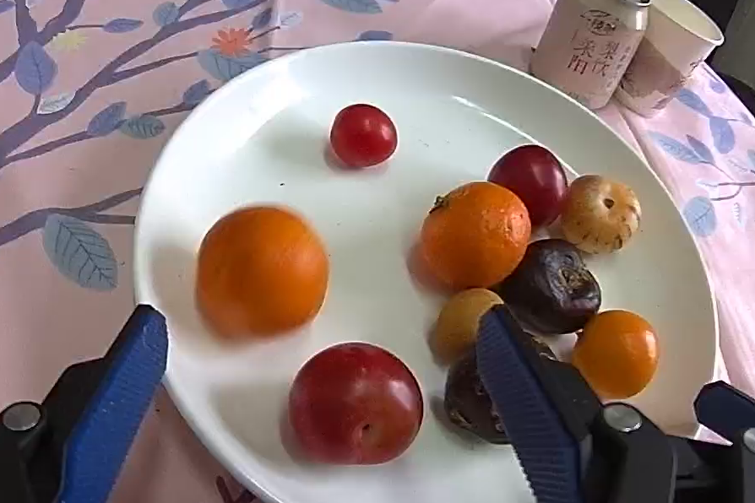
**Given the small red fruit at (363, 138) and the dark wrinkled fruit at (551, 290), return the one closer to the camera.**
dark wrinkled fruit

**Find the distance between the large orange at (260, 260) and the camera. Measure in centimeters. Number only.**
16.0

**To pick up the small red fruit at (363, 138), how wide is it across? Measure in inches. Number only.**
1.2

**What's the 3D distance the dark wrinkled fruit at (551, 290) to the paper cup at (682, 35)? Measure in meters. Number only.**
0.225

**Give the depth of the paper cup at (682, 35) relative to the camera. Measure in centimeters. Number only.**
27.7

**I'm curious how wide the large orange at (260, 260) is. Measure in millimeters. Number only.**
43

